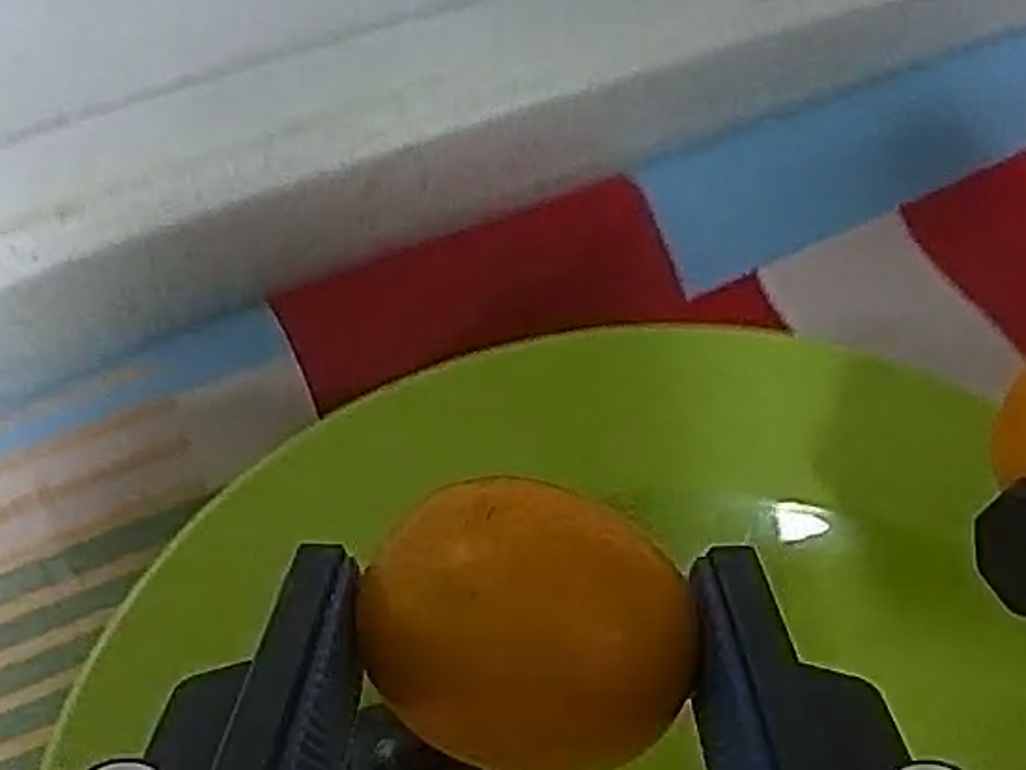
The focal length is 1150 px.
Q1. Looking at the orange seen at <531, 640>, how wide is it? Use m. Number only.
A1. 0.032

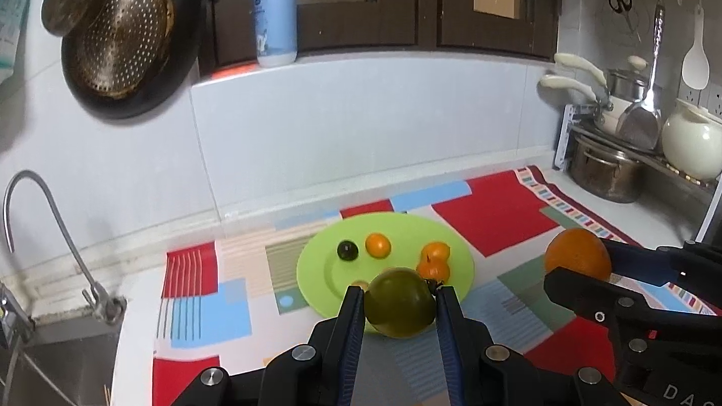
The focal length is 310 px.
Q2. Looking at the yellow-green fruit, how wide is it? Use m. Number only.
A2. 0.027

